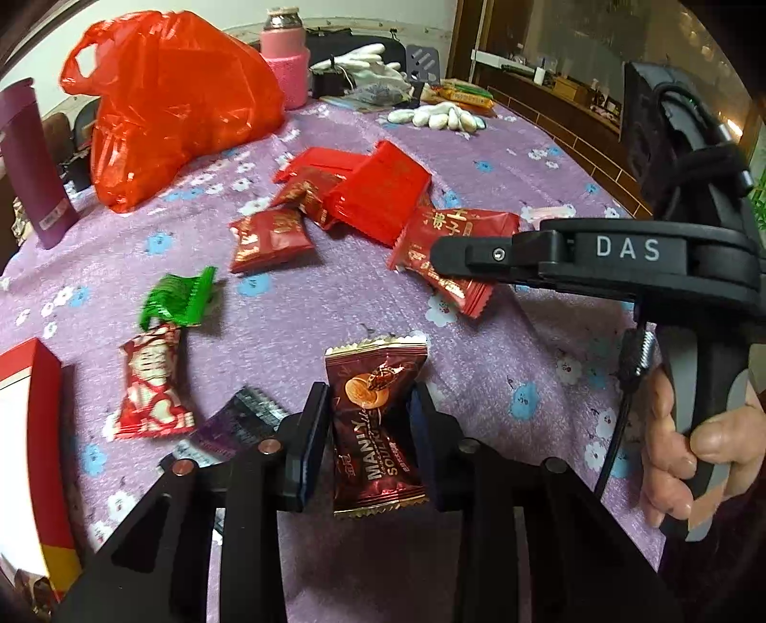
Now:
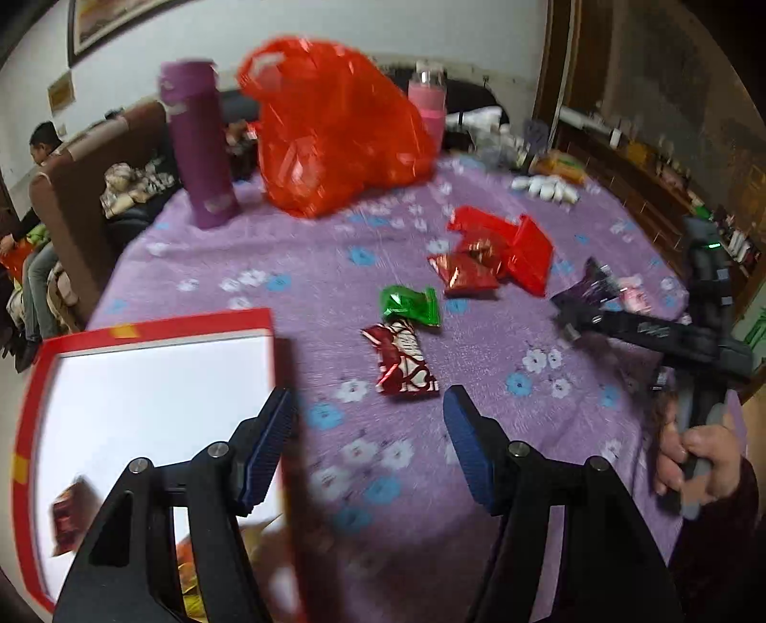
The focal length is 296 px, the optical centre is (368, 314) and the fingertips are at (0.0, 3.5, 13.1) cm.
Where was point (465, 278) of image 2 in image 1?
[256, 244]
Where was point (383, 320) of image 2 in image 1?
[140, 328]
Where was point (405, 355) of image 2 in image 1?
[139, 381]
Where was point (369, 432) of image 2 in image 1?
[128, 482]
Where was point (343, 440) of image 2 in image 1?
[107, 489]
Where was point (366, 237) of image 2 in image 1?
[167, 217]
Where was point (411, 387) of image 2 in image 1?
[153, 424]
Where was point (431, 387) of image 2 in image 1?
[181, 424]
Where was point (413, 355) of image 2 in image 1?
[150, 379]
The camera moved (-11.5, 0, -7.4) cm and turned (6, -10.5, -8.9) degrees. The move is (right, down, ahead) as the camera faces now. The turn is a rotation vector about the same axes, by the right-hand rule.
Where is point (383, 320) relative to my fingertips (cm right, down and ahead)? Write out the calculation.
Same point in image 1: (140, 328)
Lens distortion: too large to triangulate
Estimated depth ≈ 22.5 cm
Right of the camera = (x - centre x) × depth / focal length = (383 - 368) × 22.5 / 296 = 1.1 cm
Down from the camera = (y - centre y) × depth / focal length = (320 - 314) × 22.5 / 296 = 0.5 cm
From the fingertips = (right, down, depth) - fingertips = (1.1, 0.5, 22.5) - (0.0, 3.5, 13.1) = (1.1, -3.0, 9.4) cm
Would closing now pinch that exact spot? no
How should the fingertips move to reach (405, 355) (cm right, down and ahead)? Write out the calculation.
Same point in image 1: (139, 381)
Lens distortion: too large to triangulate
Estimated depth ≈ 19.3 cm
Right of the camera = (x - centre x) × depth / focal length = (405 - 368) × 19.3 / 296 = 2.4 cm
Down from the camera = (y - centre y) × depth / focal length = (355 - 314) × 19.3 / 296 = 2.7 cm
From the fingertips = (right, down, depth) - fingertips = (2.4, 2.7, 19.3) - (0.0, 3.5, 13.1) = (2.4, -0.8, 6.2) cm
Would closing now pinch that exact spot? no
